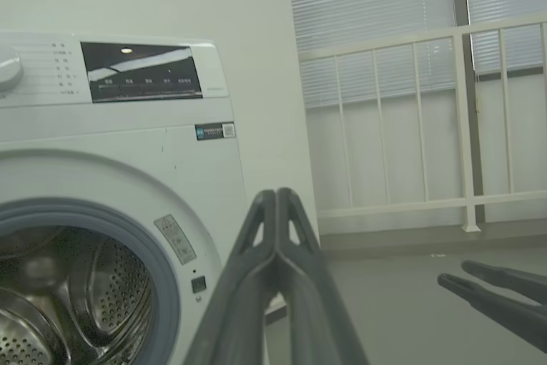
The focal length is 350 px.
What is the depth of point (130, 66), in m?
0.485
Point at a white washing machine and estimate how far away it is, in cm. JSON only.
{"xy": [36, 146], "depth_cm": 41.5}
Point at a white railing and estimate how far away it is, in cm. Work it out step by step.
Pixel: (459, 33)
Edges: (519, 16), (544, 198)
Size in the image = sqrt((544 - 519)^2 + (198 - 16)^2) = 184 px
True size ≈ 91.9 cm
Depth = focal length * true size / size in the image = 350 * 91.9 / 184 = 174.8 cm
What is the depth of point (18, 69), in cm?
40.0
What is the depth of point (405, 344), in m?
1.118
